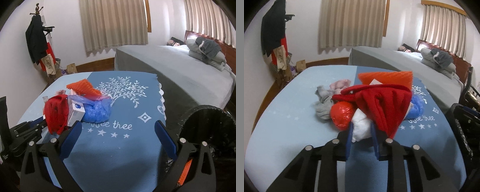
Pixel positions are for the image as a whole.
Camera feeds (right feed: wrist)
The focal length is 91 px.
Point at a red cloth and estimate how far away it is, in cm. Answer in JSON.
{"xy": [385, 106], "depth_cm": 11.5}
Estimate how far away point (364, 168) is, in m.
0.107
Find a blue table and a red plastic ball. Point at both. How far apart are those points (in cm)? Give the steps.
Blue table: pixel (288, 118), depth ~ 15.4 cm
Red plastic ball: pixel (342, 115), depth ~ 12.8 cm
Difference in the image plane ~ 14.2 cm
Depth difference = 15.4 - 12.8 = 2.6 cm
Straight-line distance = sqrt(difference in the image plane**2 + depth difference**2) = sqrt(14.2**2 + 2.6**2) = 14.4 cm
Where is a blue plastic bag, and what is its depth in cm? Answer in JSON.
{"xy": [416, 108], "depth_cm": 17.6}
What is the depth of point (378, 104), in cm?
11.7
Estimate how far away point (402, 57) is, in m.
1.129
